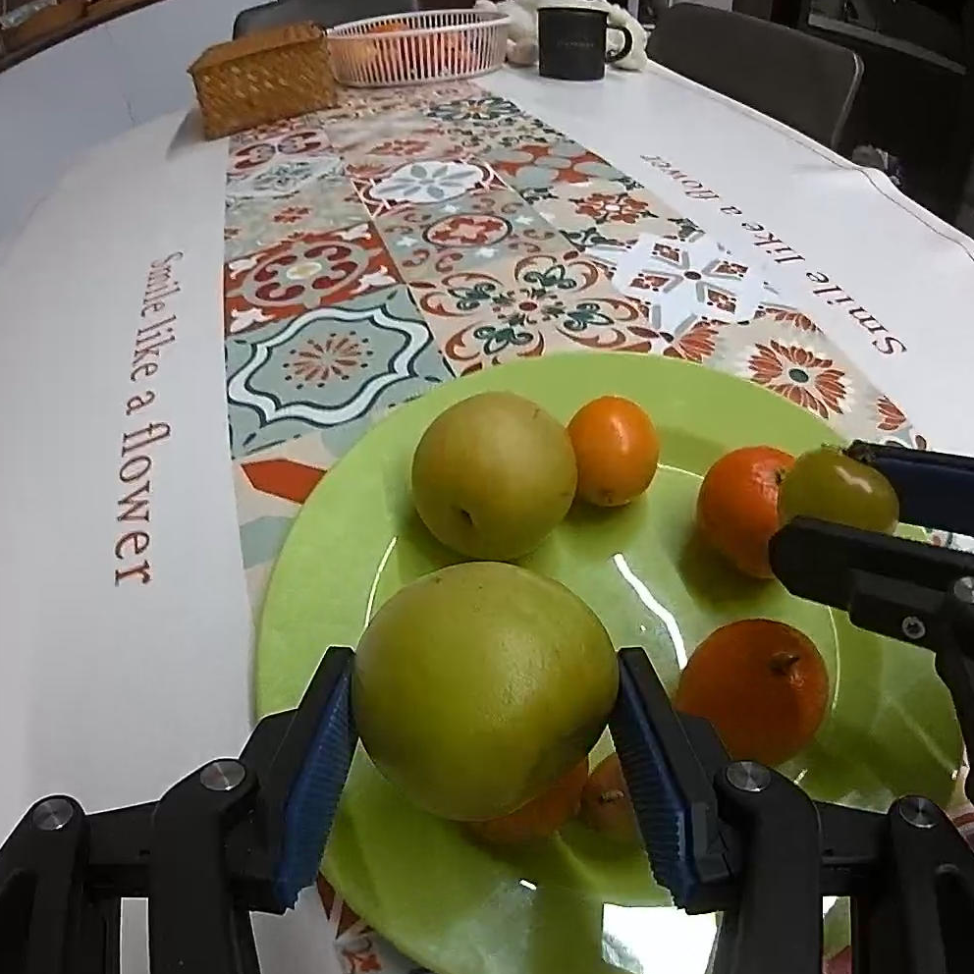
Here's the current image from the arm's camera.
[request] Would the black mug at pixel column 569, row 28 take up more of the picture if it were relocated to the green apple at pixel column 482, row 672's position?
[reply] yes
[request] First claim: the green apple is not nearer the camera than the black mug. Second claim: the black mug is not nearer the camera than the green apple. Which is mistaken, the first claim or the second claim?
[reply] the first claim
